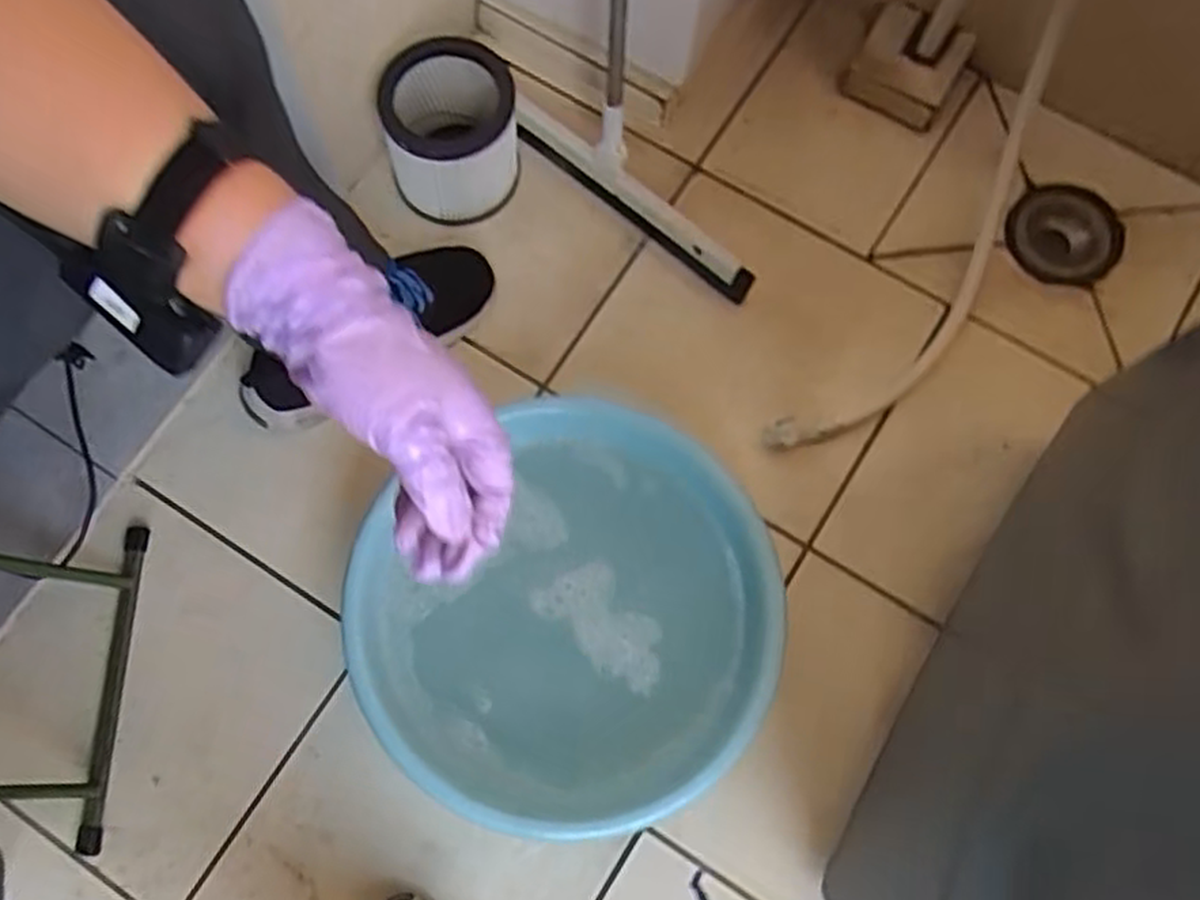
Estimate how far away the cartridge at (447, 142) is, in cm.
84.3
